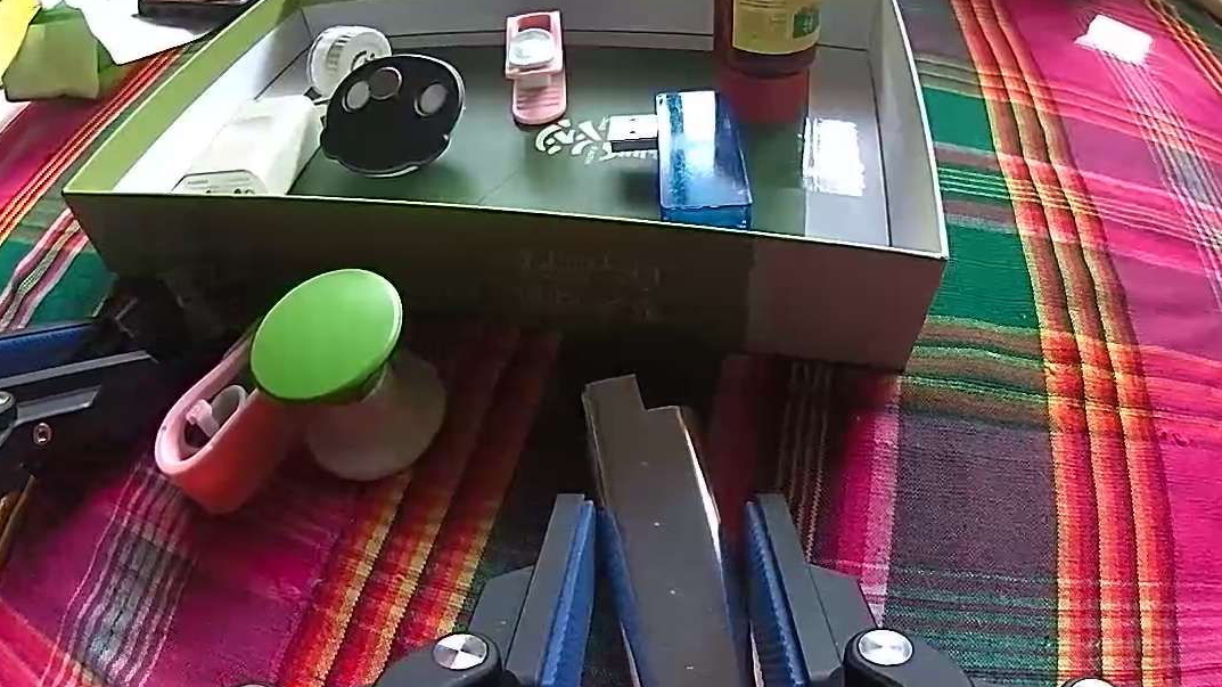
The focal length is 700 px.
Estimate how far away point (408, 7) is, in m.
0.25
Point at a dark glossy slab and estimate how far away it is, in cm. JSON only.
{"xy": [672, 580], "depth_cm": 11.0}
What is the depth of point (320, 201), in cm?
13.8
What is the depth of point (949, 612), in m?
0.12
